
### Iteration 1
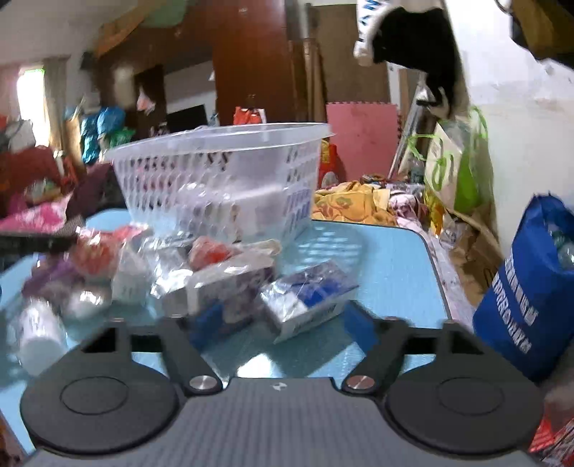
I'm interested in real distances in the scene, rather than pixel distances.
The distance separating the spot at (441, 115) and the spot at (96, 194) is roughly one hundred seventy-one centimetres.
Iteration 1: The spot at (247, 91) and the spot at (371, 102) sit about one hundred twenty-four centimetres from each other.

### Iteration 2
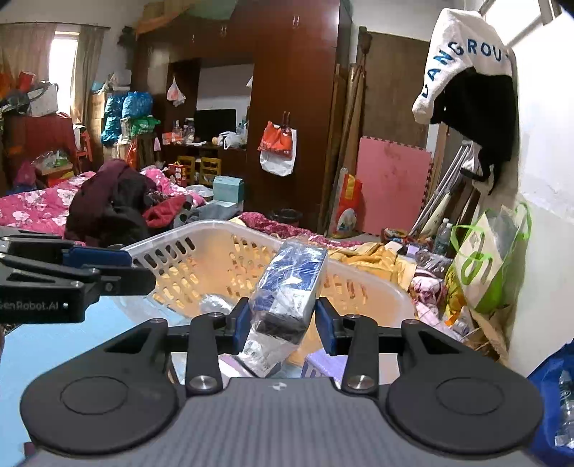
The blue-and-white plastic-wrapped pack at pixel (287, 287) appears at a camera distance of thirteen centimetres.
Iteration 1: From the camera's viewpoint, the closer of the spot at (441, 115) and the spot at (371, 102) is the spot at (441, 115).

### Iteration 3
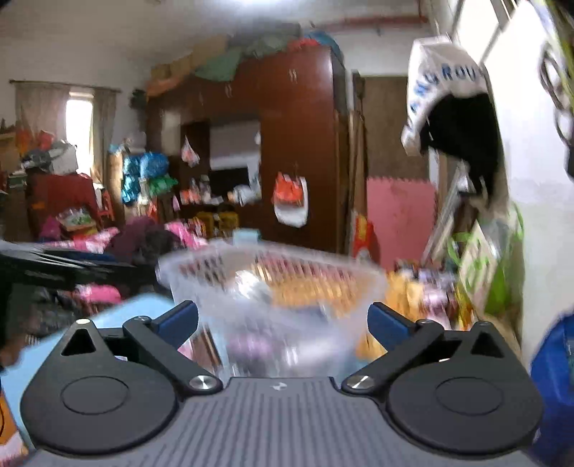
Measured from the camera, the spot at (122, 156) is three hundred one centimetres away.
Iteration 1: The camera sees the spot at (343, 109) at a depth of two hundred thirty-nine centimetres.
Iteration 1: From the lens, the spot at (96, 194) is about one hundred three centimetres away.
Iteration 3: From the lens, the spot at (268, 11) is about two hundred twenty-six centimetres away.
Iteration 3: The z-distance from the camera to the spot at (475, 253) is seventy-six centimetres.
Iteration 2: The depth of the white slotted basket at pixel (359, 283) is twenty-eight centimetres.
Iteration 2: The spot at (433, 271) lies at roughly one hundred eight centimetres from the camera.
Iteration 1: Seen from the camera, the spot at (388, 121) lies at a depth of two hundred thirty-three centimetres.
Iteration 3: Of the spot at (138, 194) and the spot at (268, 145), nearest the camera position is the spot at (268, 145).
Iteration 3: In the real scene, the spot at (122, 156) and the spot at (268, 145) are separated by two hundred six centimetres, point to point.
